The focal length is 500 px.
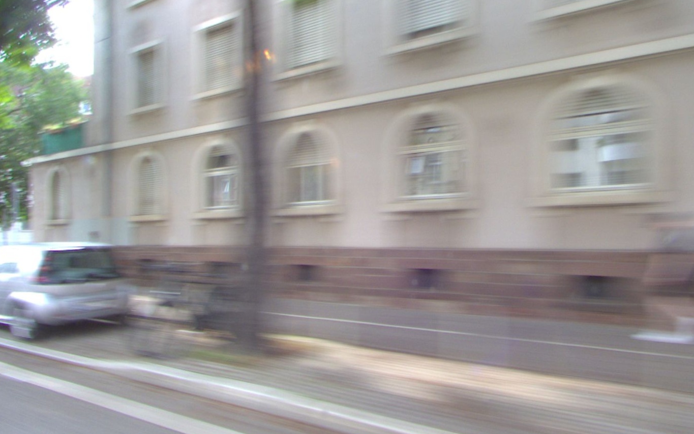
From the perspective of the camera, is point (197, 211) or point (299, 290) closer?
point (299, 290)

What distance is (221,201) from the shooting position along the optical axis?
13373 mm

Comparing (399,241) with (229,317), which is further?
(399,241)

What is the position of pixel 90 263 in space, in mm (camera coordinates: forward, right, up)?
(9972, -4805, -855)

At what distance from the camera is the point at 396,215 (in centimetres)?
984

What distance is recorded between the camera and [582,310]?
296 inches

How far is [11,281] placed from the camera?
337 inches

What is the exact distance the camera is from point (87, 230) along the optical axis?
17163 millimetres

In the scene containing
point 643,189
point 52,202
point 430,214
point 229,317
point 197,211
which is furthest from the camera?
point 52,202

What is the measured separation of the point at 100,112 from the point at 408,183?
11.6m

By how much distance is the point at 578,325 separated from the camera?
24.4ft

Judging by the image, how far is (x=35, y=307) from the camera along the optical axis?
8019 millimetres

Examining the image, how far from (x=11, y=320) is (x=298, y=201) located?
5763 mm

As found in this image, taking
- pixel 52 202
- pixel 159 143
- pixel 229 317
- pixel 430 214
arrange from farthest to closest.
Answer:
pixel 52 202 > pixel 159 143 > pixel 430 214 > pixel 229 317

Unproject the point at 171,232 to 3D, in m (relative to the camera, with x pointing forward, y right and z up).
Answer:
(14.40, -4.80, -0.44)

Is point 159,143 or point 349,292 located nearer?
point 349,292

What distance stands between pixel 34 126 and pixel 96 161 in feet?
35.5

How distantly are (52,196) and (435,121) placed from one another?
49.4 ft

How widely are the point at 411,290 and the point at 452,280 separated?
973 mm

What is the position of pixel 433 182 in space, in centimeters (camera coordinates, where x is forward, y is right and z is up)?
(956, 168, 63)

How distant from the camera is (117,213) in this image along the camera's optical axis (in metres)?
16.0

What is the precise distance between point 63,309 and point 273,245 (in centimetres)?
430

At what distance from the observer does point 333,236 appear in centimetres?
1085
